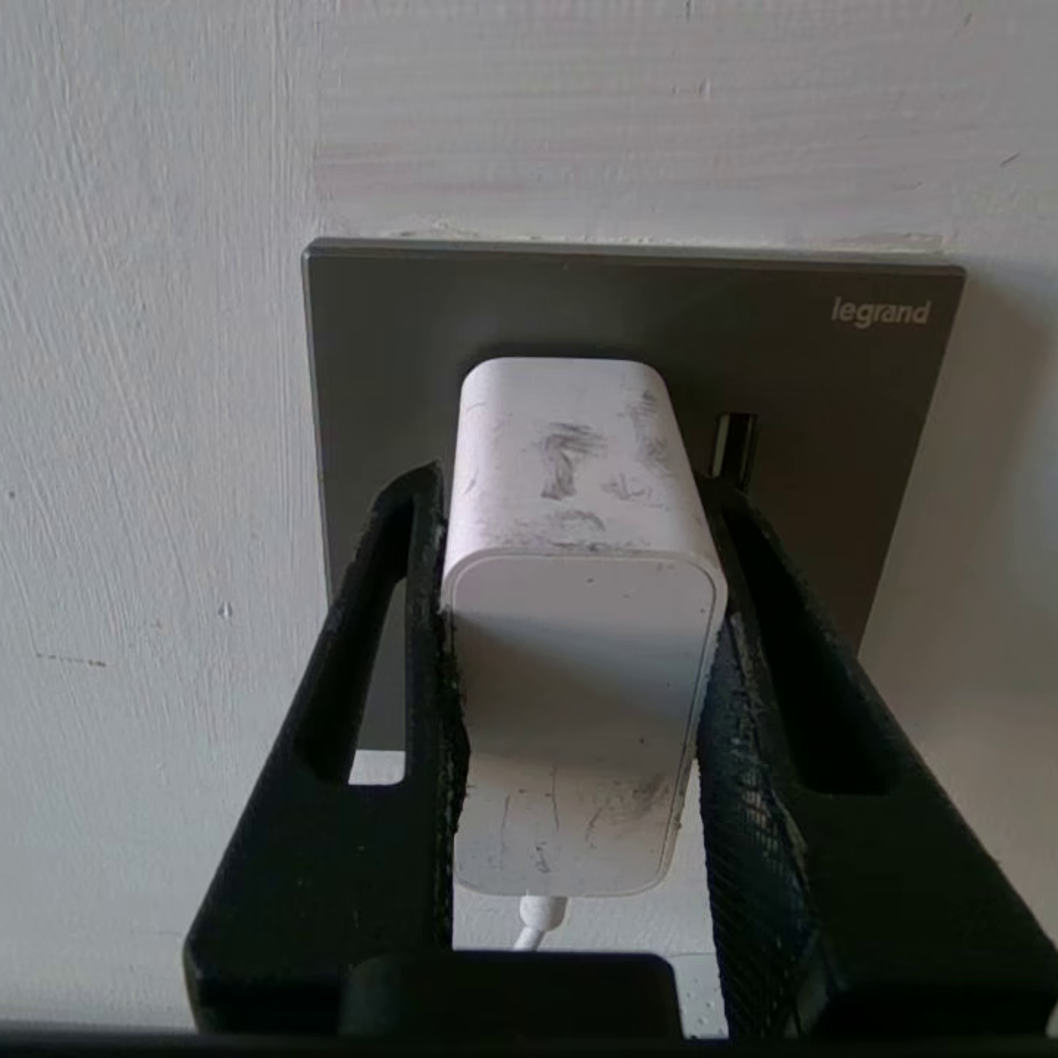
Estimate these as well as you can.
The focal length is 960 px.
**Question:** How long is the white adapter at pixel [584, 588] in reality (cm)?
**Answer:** 7.1

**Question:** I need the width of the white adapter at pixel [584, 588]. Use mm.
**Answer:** 29

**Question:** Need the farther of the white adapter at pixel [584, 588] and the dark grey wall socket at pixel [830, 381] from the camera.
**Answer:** dark grey wall socket

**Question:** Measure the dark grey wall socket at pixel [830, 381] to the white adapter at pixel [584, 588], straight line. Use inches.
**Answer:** 2.3

